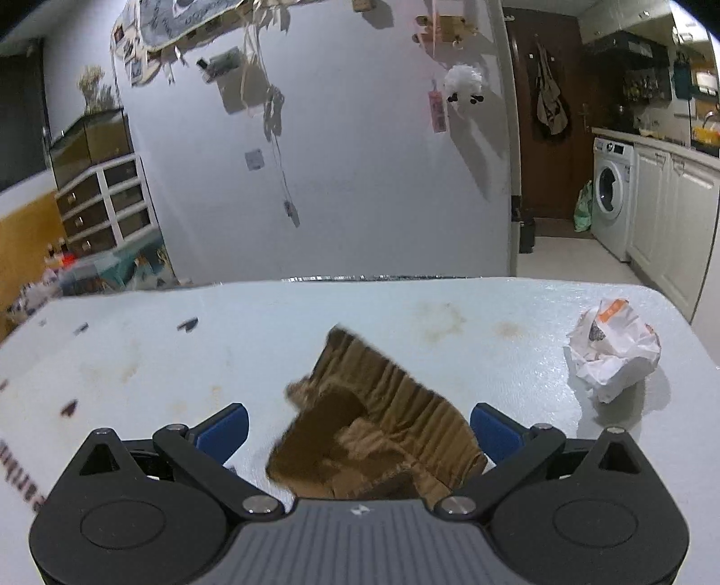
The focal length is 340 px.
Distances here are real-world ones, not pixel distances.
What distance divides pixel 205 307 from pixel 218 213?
718 millimetres

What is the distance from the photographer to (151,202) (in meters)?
0.97

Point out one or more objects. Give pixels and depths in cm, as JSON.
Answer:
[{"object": "washing machine", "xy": [612, 198], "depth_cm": 172.4}, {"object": "white table", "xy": [225, 342], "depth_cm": 30.2}]

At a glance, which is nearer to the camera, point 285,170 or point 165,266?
point 285,170

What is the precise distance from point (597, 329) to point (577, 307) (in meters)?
0.08

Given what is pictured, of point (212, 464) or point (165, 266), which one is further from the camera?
point (165, 266)

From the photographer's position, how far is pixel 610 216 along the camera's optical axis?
1.82 meters

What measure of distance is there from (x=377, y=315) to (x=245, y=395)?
0.13 meters

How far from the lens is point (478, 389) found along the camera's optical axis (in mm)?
208

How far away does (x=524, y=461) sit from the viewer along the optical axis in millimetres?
74

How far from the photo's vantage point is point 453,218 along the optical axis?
793mm

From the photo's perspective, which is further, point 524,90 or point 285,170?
point 524,90

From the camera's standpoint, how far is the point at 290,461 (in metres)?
0.14

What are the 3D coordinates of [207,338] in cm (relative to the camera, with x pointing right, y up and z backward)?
(-15.3, -1.0, -31.4)

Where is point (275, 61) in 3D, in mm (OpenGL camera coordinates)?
(-215, 684, -636)

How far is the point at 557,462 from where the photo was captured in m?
0.08

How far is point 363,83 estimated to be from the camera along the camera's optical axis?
0.64 meters

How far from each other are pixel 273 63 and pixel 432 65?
0.40 metres
